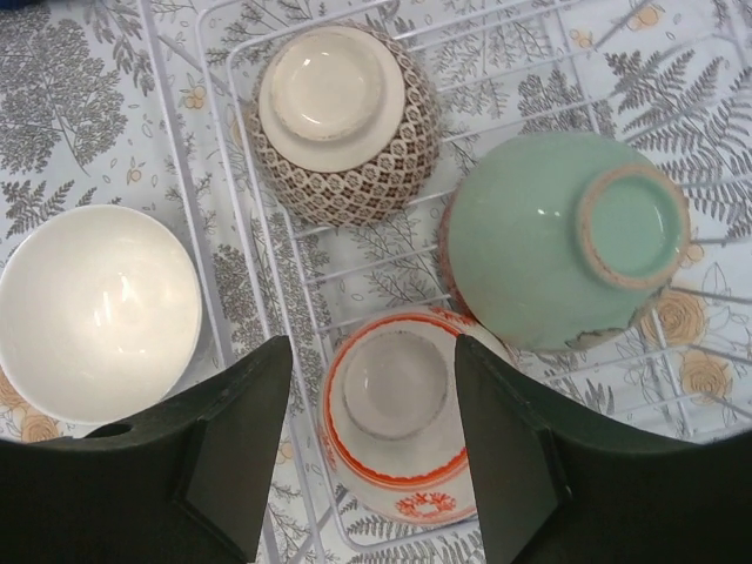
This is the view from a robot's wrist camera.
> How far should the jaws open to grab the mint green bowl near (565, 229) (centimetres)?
10
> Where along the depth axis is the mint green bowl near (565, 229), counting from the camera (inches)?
8
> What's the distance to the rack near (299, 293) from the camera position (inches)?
12
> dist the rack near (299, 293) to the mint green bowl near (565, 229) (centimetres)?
17
